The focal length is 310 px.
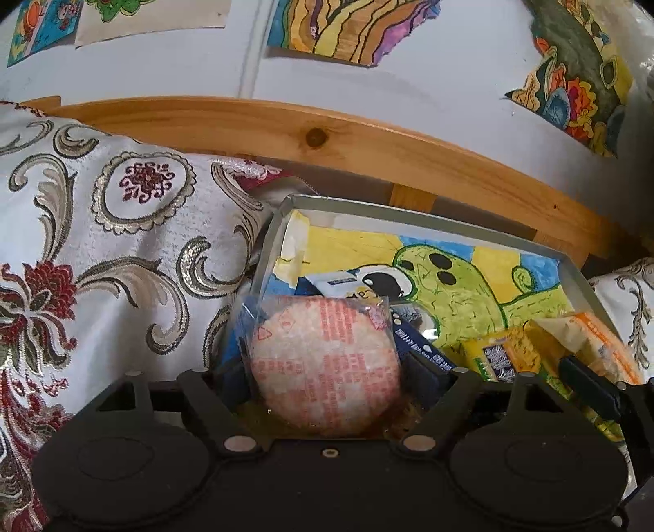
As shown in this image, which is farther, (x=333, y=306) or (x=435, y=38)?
(x=435, y=38)

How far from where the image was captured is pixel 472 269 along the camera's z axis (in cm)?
29.2

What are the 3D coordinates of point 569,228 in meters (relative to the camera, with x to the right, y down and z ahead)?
(0.300, -0.067, 0.294)

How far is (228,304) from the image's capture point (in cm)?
17.4

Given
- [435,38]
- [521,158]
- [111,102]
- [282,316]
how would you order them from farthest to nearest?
[521,158] → [435,38] → [111,102] → [282,316]

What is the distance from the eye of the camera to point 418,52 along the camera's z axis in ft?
0.855

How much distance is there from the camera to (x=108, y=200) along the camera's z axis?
0.141 metres

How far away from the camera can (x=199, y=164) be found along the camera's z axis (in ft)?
0.660

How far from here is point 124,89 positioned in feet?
0.880

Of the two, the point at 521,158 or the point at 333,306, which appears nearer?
the point at 333,306

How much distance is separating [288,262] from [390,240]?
4.37 inches

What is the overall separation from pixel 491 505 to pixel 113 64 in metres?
0.497

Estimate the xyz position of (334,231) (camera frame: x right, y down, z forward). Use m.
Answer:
(0.004, -0.050, 0.295)

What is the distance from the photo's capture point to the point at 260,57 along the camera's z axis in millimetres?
266

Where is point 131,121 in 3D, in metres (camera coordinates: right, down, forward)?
(-0.210, -0.169, 0.238)

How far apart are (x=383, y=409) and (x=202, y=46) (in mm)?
392

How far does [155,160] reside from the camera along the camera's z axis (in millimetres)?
172

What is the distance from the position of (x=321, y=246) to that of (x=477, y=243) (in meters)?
0.173

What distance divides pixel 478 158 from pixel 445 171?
0.127 ft

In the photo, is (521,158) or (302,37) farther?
(521,158)

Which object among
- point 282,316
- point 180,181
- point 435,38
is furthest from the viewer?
point 435,38

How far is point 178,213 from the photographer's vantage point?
168mm

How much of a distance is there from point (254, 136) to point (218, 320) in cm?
18.4
